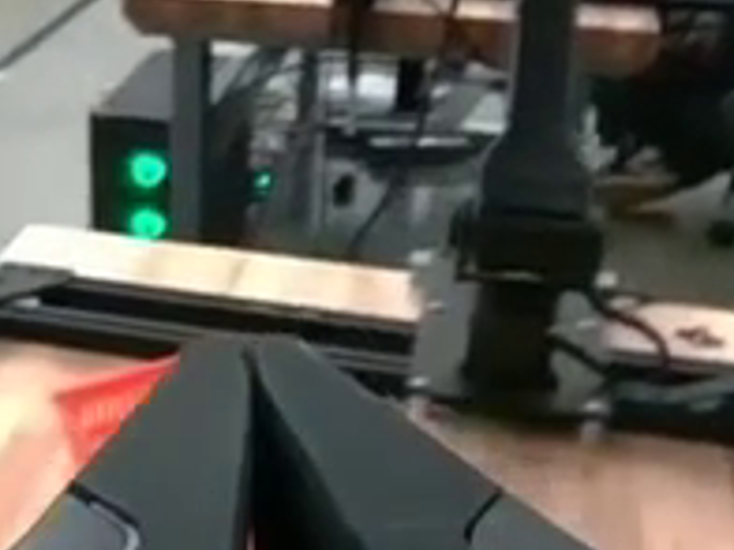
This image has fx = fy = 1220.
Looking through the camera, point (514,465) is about seventy-eight centimetres away.
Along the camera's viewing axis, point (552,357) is eighty-three centimetres out.
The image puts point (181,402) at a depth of nine centimetres.
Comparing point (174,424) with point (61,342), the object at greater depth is point (61,342).
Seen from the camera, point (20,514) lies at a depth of sixty-nine centimetres.
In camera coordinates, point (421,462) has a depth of eight centimetres.
